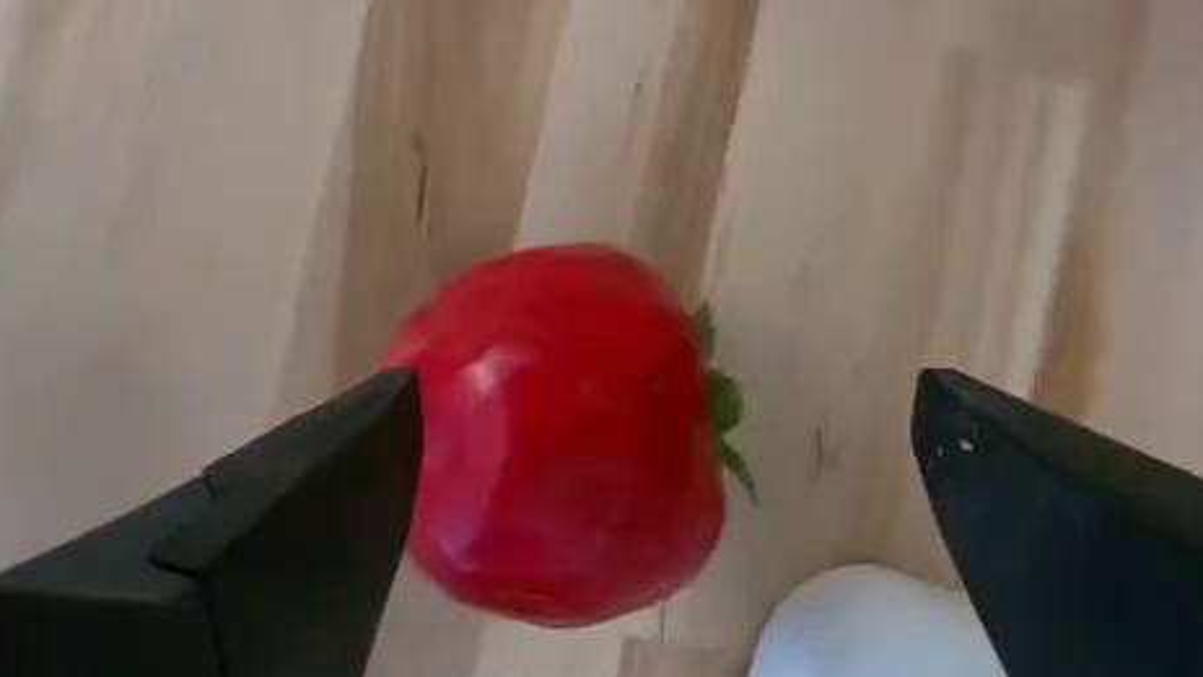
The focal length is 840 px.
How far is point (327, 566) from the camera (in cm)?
7.7
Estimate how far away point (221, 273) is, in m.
0.18
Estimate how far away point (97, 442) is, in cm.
17.8
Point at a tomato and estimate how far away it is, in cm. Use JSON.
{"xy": [553, 348], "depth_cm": 13.2}
